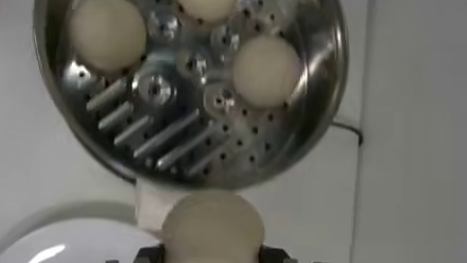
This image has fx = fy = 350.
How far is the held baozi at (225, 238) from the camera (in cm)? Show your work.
Actual size ≈ 6.8 cm
Opposite edges: (162, 238), (264, 238)
Apparent size = 264 - 162 = 102 px
Distance from the camera = focal length · actual size / apparent size = 350 · 6.8 / 102 = 23.3 cm
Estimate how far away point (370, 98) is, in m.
0.58
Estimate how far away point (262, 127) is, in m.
0.39
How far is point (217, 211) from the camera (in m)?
0.23
